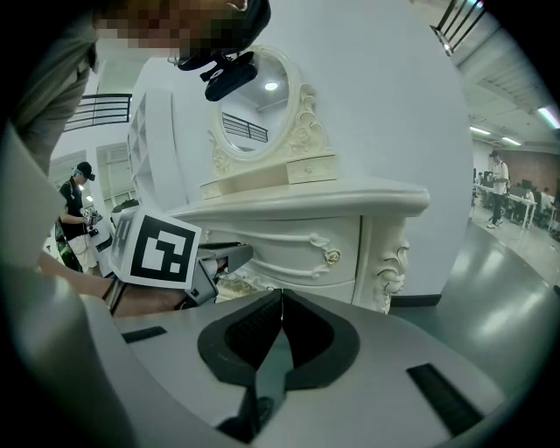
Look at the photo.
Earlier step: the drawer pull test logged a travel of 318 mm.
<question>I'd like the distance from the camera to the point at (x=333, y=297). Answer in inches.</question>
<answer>roughly 8.3 inches</answer>
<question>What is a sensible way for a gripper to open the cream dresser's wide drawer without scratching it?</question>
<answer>Grip the knob and pull gently, straight out</answer>
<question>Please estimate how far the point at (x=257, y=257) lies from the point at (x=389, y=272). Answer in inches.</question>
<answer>roughly 9.1 inches</answer>
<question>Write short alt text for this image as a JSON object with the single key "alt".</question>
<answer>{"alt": "Fisheye view past gripper jaws of an ornate cream vanity with an oval mirror, with people in the background"}</answer>
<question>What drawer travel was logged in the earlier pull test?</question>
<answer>The logged drawer travel was 318 mm.</answer>
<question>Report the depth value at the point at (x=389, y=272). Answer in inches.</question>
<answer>roughly 6.3 inches</answer>
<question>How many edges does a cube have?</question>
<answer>12 edges</answer>
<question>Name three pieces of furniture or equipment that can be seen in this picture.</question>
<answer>Oval mirror, cream dresser, black gripper jaws</answer>
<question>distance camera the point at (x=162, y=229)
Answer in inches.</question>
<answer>roughly 3.8 inches</answer>
